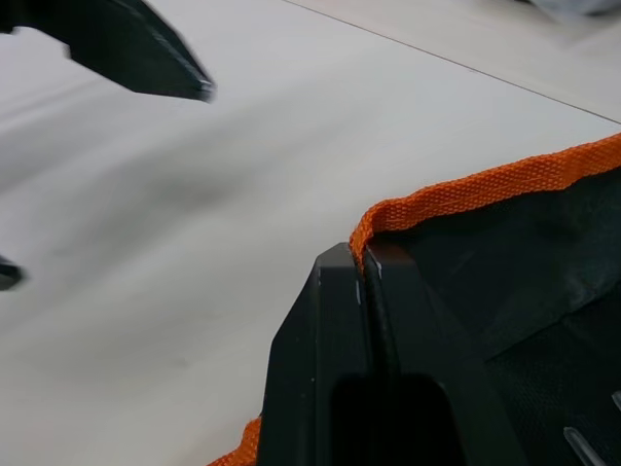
Between point (352, 326) and point (576, 22), the more distant from the lens is point (576, 22).
From the camera's viewpoint, the closer of point (571, 335) and point (150, 263) is point (571, 335).
Seen from the camera, point (243, 200) lies at a depth of 18.0 centimetres.
The photo places point (269, 184) at a depth of 18.5 centimetres.
